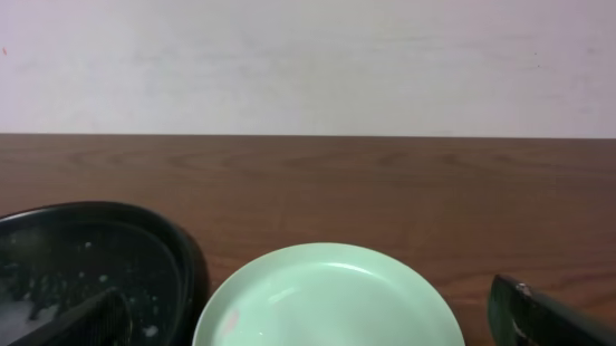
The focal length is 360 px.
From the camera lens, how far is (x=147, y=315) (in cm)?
30.6

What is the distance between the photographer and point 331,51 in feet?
1.86

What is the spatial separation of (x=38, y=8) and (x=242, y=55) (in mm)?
361

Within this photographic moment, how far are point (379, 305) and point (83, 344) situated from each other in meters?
0.26

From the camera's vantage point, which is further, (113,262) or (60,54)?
(60,54)

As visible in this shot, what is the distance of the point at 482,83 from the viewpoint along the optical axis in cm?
55.3

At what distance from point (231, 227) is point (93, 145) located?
405mm

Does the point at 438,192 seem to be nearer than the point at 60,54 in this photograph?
Yes

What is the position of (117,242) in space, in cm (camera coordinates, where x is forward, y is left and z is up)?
(39.5, 21.3, -7.8)

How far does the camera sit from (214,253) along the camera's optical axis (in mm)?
381

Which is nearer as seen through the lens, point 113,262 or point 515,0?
point 113,262

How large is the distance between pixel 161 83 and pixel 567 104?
2.141ft

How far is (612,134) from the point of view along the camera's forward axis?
1.826ft

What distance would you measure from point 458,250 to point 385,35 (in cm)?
33.5

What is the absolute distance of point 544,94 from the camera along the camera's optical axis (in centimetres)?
54.5

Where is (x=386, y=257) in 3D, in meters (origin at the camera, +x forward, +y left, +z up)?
(0.320, -0.069, -0.074)

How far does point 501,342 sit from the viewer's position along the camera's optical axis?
90 millimetres

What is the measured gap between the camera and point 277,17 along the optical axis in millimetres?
553

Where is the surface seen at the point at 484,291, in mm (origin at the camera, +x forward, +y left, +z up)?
(318, -155, -104)

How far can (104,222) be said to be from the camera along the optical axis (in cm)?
42.9

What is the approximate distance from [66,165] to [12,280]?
28.6 cm
